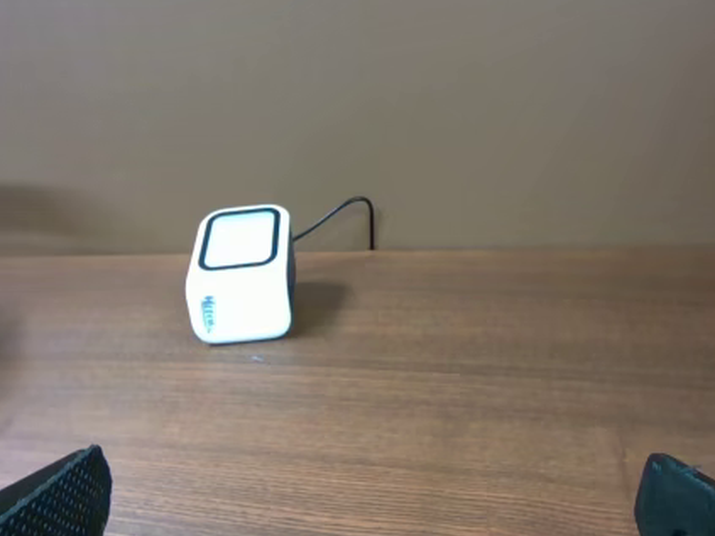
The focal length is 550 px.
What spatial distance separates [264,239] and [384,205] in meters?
0.167

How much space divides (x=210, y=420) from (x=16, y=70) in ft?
1.633

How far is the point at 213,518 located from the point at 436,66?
0.440m

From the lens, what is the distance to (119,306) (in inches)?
22.91

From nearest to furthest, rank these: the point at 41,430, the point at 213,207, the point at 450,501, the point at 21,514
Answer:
the point at 21,514 < the point at 450,501 < the point at 41,430 < the point at 213,207

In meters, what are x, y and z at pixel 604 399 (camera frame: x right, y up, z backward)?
(0.171, -0.091, -0.371)

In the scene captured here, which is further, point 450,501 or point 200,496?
point 200,496

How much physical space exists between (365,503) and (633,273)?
14.40 inches

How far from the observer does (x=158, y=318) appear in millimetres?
549

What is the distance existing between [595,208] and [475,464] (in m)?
0.350

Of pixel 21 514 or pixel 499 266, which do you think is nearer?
pixel 21 514

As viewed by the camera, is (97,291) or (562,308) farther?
(97,291)

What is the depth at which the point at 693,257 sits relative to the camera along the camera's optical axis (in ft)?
1.786

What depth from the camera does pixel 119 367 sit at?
476mm

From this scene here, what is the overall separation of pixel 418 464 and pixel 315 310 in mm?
224

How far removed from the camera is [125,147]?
2.139ft

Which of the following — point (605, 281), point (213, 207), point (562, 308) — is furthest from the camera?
point (213, 207)

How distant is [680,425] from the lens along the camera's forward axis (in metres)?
0.342

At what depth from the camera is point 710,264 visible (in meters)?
0.526

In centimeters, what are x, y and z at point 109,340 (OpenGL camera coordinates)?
(-23.4, -6.9, -52.1)

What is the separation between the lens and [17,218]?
73.1 centimetres

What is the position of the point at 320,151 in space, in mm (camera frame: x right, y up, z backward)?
(-40, 127, -604)

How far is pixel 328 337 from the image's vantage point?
484 mm
